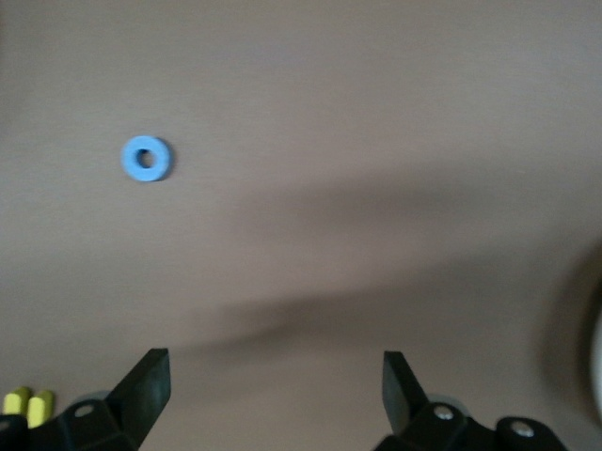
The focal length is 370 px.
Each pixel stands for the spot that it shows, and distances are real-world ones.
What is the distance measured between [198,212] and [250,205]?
31 mm

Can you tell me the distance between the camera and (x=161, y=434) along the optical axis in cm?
23.4

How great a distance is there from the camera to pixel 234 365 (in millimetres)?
227

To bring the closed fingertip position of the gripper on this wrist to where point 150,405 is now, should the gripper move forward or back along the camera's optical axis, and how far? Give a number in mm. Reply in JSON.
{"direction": "back", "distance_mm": 33}

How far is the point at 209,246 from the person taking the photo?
21.6 cm

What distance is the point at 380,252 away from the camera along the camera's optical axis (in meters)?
0.218

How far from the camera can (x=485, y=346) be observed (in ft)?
0.746

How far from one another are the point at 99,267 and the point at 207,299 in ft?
0.220

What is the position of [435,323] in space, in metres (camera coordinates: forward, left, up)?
(0.225, -0.082, -0.060)

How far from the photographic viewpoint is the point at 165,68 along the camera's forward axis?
200 millimetres

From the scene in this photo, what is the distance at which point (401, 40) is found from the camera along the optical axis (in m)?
0.200

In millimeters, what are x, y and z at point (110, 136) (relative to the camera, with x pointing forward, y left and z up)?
(205, 109, 51)

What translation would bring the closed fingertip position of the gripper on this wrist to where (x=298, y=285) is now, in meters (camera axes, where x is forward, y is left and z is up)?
(0.056, -0.008, 0.025)

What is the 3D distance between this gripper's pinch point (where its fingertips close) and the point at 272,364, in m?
0.070

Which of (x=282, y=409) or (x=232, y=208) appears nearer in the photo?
(x=232, y=208)

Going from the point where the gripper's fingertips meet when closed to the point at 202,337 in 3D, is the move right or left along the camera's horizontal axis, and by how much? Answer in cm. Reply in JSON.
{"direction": "left", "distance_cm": 5.1}

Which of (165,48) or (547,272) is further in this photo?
(547,272)

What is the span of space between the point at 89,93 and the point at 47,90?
0.92 inches

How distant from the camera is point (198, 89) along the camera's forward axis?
20.2 cm

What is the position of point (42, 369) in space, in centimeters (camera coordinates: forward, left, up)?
(22.6, 16.3, -9.0)

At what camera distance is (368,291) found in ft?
0.727

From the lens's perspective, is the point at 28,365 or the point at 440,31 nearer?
the point at 440,31

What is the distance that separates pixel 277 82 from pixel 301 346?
0.157 meters

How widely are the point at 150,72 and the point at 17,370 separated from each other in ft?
0.658
